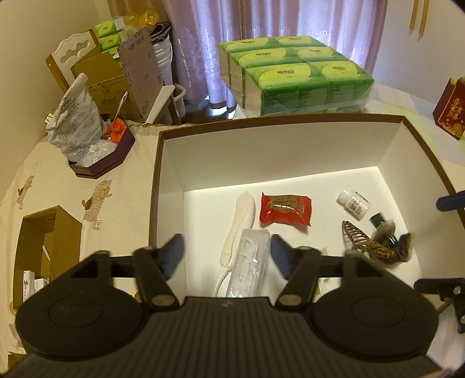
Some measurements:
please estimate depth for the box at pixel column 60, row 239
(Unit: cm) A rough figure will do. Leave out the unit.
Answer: 47
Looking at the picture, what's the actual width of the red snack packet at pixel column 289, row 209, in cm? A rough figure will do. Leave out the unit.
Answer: 4
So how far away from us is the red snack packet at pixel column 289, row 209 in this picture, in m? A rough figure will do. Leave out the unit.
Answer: 0.26
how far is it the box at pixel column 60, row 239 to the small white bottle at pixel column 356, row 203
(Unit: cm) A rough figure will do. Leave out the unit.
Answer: 71
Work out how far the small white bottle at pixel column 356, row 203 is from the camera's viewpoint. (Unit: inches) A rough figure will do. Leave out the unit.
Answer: 10
